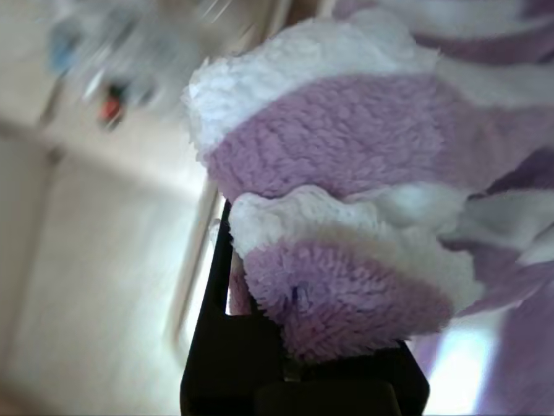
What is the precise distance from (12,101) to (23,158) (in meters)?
0.478

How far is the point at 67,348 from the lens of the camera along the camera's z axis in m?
1.366

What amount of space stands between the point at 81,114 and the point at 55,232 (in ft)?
2.349

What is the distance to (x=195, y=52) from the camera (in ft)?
2.001

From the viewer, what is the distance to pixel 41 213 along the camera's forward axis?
1320mm

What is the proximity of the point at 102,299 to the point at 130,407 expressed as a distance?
37.1 cm

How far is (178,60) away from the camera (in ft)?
1.917

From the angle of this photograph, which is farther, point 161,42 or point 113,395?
point 113,395

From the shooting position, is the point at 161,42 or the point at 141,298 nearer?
the point at 161,42

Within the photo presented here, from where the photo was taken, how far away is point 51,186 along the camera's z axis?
132.1 centimetres

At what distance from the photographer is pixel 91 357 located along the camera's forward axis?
1.334 meters

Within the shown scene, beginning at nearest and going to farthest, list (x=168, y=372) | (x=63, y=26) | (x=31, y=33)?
(x=63, y=26) < (x=31, y=33) < (x=168, y=372)

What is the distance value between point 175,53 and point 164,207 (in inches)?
28.34

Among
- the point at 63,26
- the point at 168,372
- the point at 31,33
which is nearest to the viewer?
the point at 63,26

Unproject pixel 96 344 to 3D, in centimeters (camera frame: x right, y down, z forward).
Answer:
(-62.1, 46.9, 132.3)

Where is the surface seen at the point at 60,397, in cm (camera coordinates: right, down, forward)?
(-79.0, 69.1, 138.7)

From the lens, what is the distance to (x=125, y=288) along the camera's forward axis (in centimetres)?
127.6

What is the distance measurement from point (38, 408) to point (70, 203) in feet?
2.536

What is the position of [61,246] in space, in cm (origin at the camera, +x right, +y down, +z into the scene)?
(-75.9, 13.3, 134.4)

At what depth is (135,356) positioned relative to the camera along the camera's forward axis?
4.192ft

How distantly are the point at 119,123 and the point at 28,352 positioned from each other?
44.90 inches

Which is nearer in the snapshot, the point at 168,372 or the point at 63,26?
the point at 63,26

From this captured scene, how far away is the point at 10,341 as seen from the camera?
138.8cm
